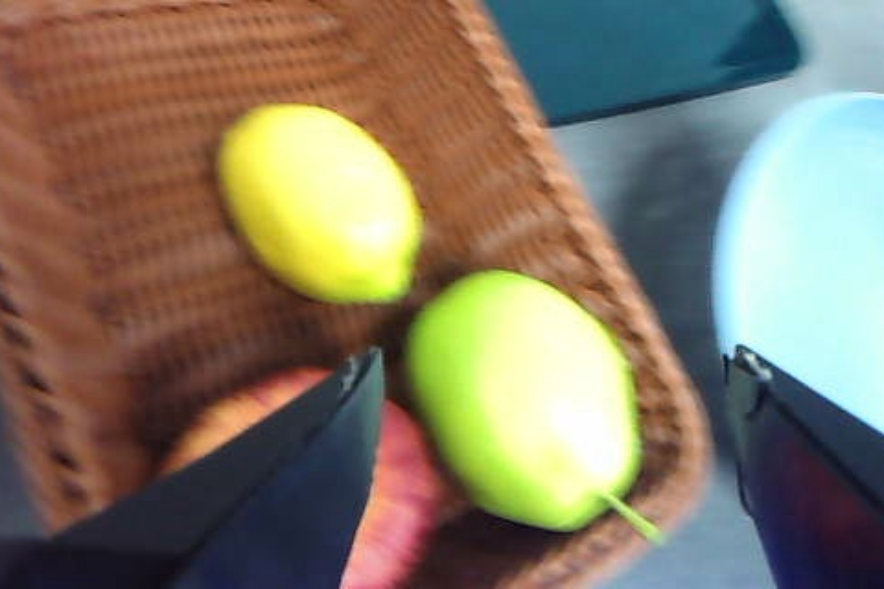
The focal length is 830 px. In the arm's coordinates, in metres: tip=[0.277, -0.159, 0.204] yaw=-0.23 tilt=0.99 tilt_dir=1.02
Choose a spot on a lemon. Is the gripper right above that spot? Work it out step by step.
Lemon: pixel (319, 201)
Going straight down, the gripper lands at: (318, 562)
Gap right in the image ≈ -0.026 m
Gap up in the image ≈ 0.102 m
Image right, in the arm's axes = (cos(yaw), sin(yaw)) = (cos(-0.23), sin(-0.23)) = (0.974, -0.228)
Image up, in the arm's axes = (-sin(yaw), cos(yaw)) = (0.228, 0.974)
Move = gap right × image right + gap up × image up = -0.026 × (0.974, -0.228) + 0.102 × (0.228, 0.974) = (-0.002, 0.105) m
New position = tip + move = (0.277, -0.159) + (-0.002, 0.105) = (0.275, -0.054) m
Length of the move = √((-0.002)² + 0.105²) = 0.105 m
Lined up (within 0.02 m)? 0.105 ≥ 0.02, so no
